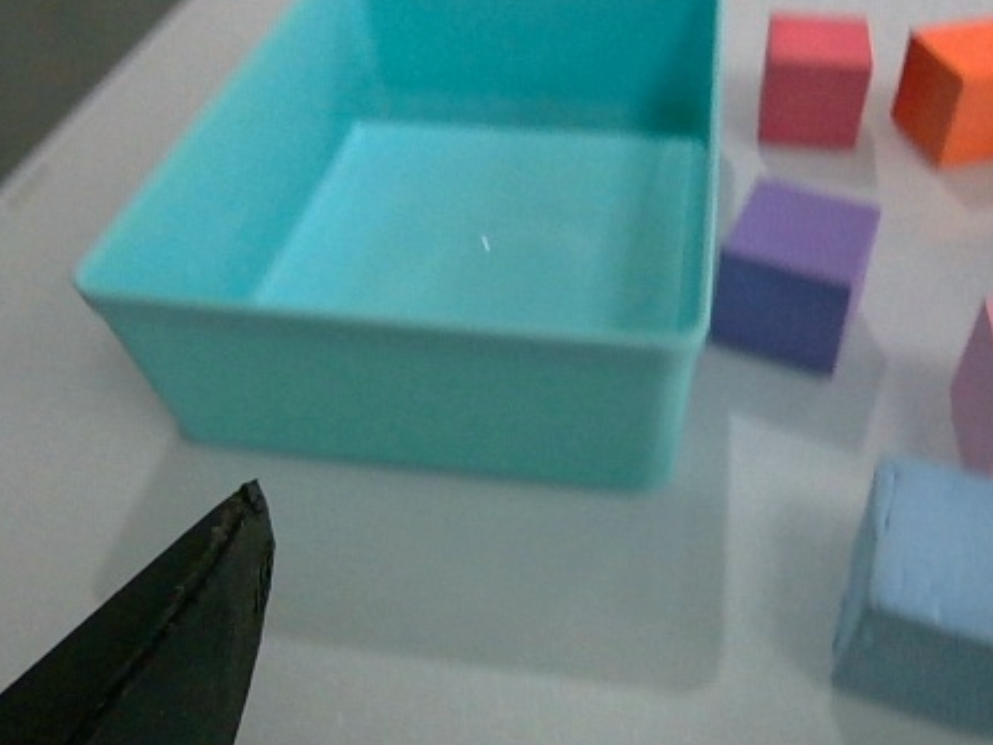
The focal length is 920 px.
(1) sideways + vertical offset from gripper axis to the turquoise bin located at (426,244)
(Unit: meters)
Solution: left 0.070, then down 0.171
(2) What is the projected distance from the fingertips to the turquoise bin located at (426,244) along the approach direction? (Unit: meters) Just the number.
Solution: 0.382
